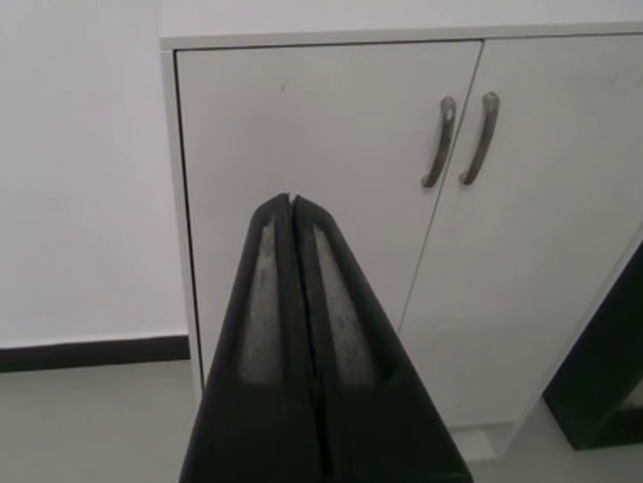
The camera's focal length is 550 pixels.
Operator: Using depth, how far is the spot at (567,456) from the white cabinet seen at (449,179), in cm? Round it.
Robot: 73
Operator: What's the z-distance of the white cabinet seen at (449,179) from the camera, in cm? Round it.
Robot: 53
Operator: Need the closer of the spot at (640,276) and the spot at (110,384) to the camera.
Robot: spot at (640,276)
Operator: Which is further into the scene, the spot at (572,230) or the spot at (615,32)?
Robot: spot at (572,230)
